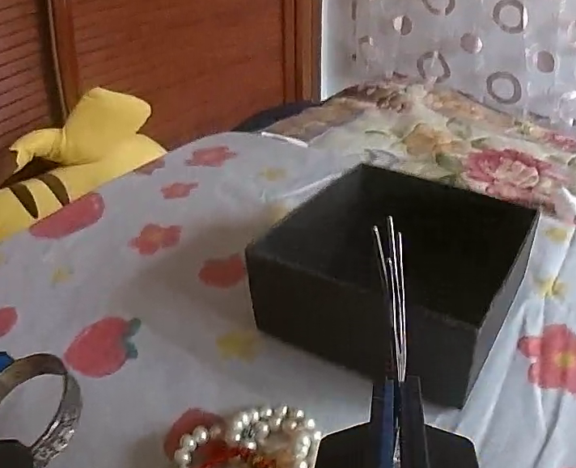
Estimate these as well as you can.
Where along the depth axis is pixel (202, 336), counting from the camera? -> Approx. 29.2 cm.
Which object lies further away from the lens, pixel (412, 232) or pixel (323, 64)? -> Pixel (323, 64).
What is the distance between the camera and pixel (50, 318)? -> Approx. 31.6 cm.
